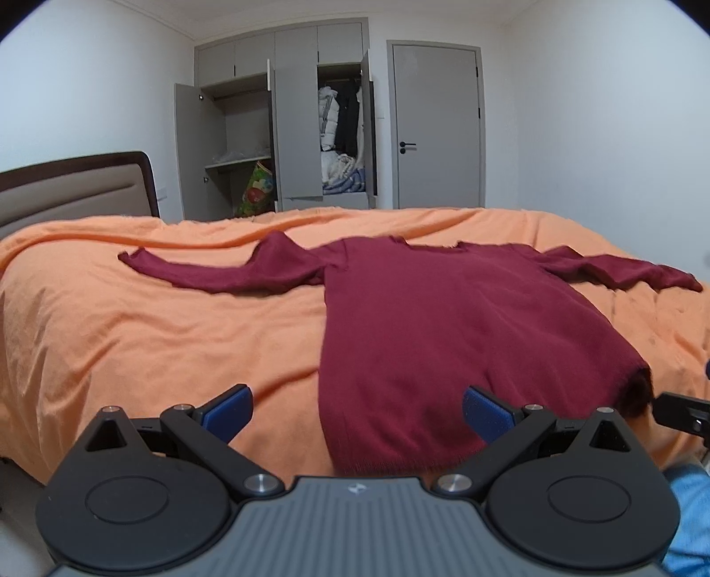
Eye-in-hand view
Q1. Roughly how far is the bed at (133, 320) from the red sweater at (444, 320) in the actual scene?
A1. 14.1 inches

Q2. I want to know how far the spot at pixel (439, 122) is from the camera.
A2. 108.0 inches

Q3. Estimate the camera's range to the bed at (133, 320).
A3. 12.7 inches

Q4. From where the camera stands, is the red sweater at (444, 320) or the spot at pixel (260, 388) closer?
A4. the spot at pixel (260, 388)

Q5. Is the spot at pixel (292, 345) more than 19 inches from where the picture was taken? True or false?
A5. false

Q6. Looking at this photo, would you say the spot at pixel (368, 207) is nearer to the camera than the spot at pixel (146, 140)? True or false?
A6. false

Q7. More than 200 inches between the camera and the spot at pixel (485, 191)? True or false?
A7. false

